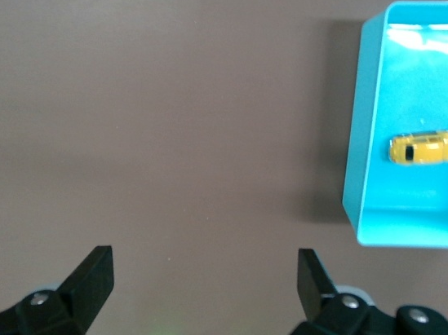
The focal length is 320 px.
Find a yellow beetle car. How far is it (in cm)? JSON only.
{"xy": [436, 147], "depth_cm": 47.0}
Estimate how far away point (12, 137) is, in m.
0.532
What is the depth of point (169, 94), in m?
0.503
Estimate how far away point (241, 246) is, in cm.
56.2
